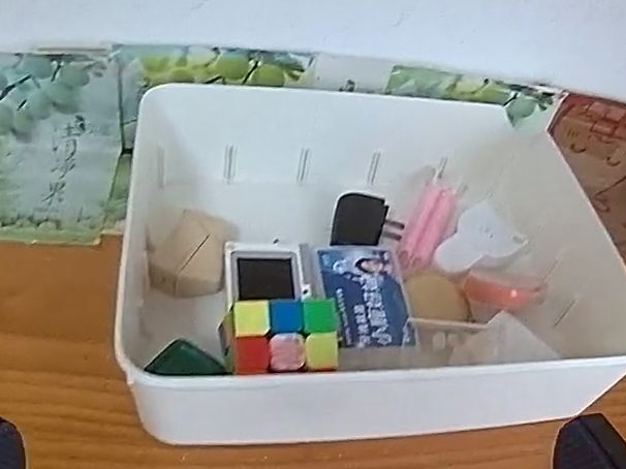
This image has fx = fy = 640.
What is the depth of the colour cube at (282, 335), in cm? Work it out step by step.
True span ~ 6.0 cm
Opposite edges: (221, 337), (337, 335)
Apparent span = sqrt((337 - 221)**2 + (337 - 335)**2) = 116 px
Depth = focal length * true span / apparent span = 640 * 6.0 / 116 = 33.1 cm
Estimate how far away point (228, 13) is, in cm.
43.8
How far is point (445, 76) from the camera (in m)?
0.477
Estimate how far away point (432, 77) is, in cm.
47.8
